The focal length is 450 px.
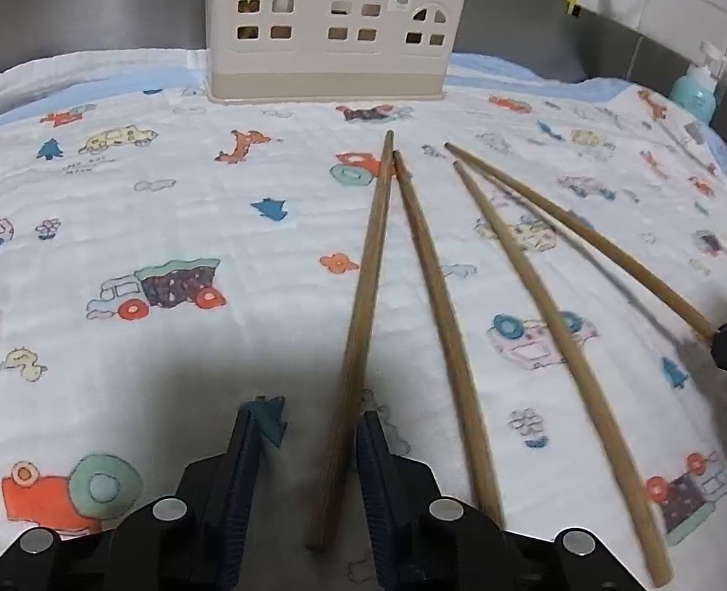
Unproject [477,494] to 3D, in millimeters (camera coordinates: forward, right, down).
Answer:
(124, 36, 60)

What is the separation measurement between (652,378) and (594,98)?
458 millimetres

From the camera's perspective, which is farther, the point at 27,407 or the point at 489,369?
the point at 489,369

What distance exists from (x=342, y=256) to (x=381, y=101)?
18.6 centimetres

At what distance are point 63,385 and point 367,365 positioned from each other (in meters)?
0.105

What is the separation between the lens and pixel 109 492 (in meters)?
0.102

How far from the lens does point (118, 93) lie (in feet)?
0.926

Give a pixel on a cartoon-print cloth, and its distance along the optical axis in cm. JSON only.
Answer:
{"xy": [14, 292], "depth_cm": 14.2}

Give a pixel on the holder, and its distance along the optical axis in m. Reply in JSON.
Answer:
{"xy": [332, 32], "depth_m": 0.270}

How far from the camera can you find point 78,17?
0.853 feet

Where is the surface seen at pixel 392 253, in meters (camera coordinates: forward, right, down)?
(0.194, 0.013, -0.018)

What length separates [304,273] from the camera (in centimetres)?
17.6

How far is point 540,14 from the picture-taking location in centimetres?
44.4

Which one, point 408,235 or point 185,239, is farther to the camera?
point 408,235

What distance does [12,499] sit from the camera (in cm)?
9.0

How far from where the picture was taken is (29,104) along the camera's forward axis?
10.25 inches

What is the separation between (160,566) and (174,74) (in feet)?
1.171

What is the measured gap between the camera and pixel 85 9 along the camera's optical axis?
0.259 meters

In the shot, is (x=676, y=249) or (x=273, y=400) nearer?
(x=273, y=400)
